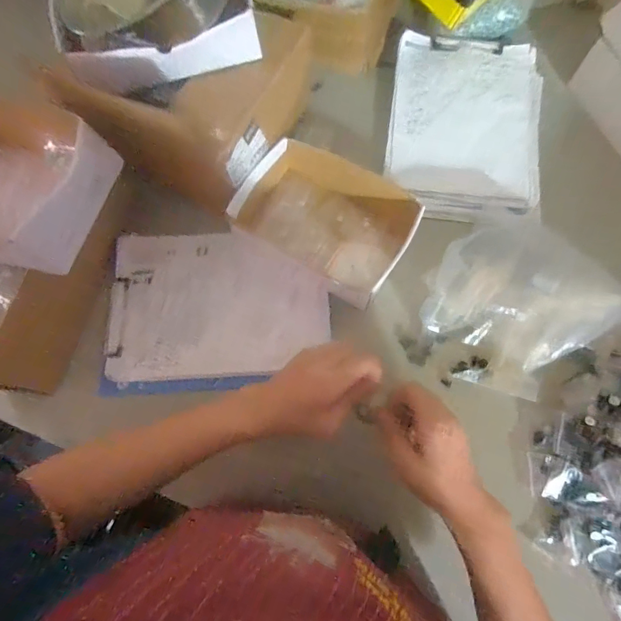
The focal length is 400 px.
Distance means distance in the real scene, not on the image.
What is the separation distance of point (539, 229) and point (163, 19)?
53.0 cm

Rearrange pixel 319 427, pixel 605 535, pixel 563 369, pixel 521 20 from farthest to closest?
pixel 521 20, pixel 563 369, pixel 605 535, pixel 319 427

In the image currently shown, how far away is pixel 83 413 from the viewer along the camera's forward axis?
55.8 centimetres

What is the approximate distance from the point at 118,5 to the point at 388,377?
1.893 ft

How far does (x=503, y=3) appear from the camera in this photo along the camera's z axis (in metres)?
0.65

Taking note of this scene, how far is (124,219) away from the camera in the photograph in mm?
573

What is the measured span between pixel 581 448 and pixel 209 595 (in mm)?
449

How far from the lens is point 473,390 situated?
52.1cm

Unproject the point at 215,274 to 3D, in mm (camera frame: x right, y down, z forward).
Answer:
(-135, -51, 573)

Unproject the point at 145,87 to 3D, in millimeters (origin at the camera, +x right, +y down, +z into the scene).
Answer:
(-213, -289, 519)

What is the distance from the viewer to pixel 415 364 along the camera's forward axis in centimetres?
53.5

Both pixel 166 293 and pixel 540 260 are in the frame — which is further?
pixel 166 293

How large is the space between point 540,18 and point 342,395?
31.37 inches

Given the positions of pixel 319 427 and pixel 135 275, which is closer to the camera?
pixel 319 427

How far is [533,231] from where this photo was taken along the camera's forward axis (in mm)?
545

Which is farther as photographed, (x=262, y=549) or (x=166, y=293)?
(x=166, y=293)

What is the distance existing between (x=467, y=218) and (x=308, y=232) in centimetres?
22.3

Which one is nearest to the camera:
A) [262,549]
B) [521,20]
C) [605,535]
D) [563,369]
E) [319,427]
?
[262,549]

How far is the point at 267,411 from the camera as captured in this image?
1.351 ft

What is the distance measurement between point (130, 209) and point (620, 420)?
2.227ft

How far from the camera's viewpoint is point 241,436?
0.40 meters

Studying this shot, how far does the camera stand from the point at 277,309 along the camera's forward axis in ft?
1.83

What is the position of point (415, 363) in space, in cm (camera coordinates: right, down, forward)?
(14.0, 7.1, 53.6)
